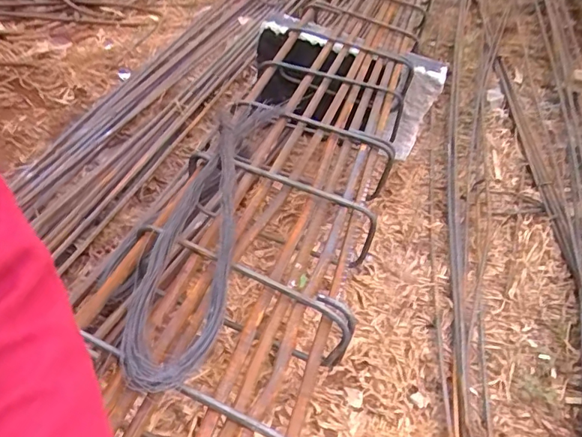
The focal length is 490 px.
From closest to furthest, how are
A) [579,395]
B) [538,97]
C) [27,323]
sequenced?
[27,323], [579,395], [538,97]

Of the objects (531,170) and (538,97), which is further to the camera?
(538,97)

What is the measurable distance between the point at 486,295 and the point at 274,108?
1.469 feet

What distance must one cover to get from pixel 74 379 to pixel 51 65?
3.701ft

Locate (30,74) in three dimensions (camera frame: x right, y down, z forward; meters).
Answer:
(-0.603, -0.332, 1.101)

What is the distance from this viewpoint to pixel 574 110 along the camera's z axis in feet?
3.627

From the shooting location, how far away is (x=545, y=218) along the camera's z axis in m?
0.921

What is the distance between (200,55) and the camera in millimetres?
1421

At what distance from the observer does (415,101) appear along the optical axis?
0.911 metres

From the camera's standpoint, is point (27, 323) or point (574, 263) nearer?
point (27, 323)

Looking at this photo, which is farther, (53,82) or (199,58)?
(199,58)

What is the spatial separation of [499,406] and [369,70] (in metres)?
0.610

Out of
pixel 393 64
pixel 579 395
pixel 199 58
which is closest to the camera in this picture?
pixel 579 395

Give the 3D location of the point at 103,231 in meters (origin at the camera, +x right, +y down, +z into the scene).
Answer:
(-0.328, 0.023, 0.838)

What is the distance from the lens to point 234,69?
130.6 centimetres

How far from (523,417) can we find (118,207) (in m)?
0.722

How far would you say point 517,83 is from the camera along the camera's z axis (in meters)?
1.260

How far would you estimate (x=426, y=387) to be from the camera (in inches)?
26.24

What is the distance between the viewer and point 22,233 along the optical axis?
0.819ft

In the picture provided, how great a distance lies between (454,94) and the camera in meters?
1.263

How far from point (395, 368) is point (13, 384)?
54.0cm

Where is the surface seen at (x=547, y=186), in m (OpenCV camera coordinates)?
(0.498, -0.062, 0.979)

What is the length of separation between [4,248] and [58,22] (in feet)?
4.724
